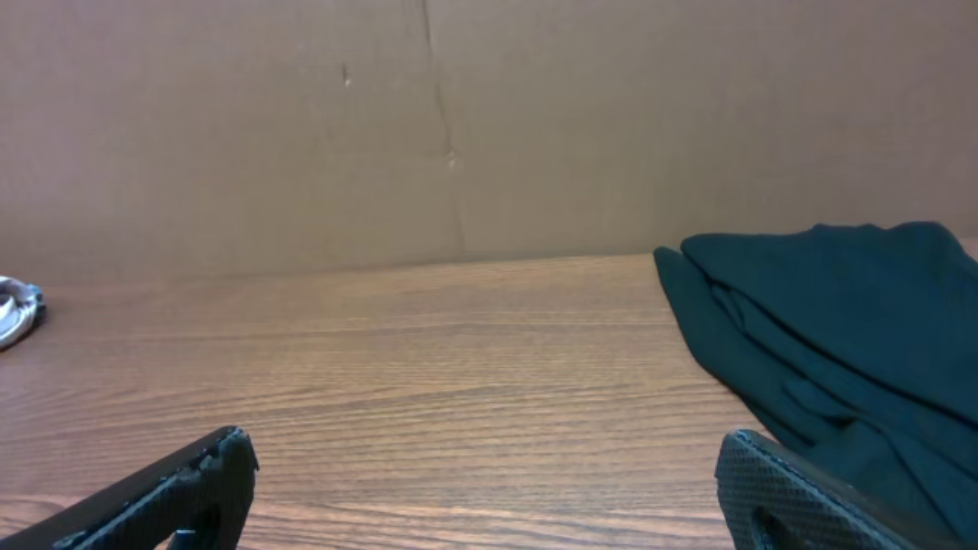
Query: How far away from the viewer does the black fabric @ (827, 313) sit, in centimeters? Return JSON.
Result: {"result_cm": 41.3}
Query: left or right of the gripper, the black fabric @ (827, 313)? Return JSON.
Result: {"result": "right"}
